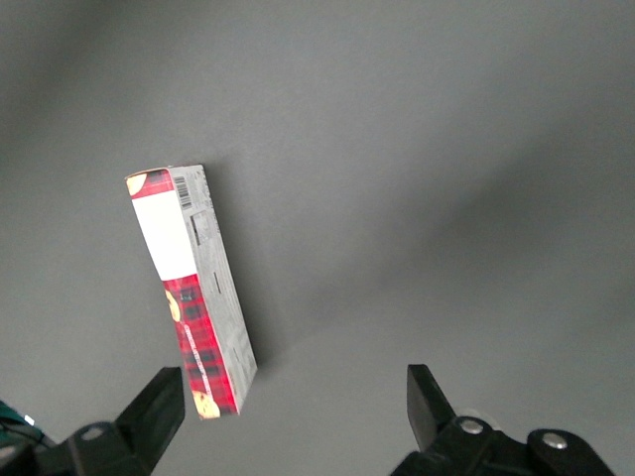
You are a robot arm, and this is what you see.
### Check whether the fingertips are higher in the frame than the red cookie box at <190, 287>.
no

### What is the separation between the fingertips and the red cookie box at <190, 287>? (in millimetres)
208 millimetres

